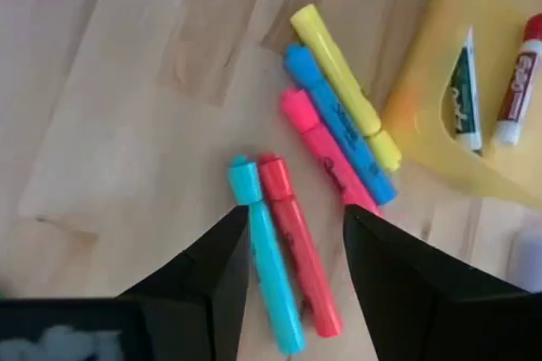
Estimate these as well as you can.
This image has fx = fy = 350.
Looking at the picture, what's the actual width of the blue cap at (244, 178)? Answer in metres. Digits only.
0.018
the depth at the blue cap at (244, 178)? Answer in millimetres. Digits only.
211
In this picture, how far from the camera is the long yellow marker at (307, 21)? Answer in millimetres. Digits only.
225
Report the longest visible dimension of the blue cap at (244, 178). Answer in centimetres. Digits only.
3.0
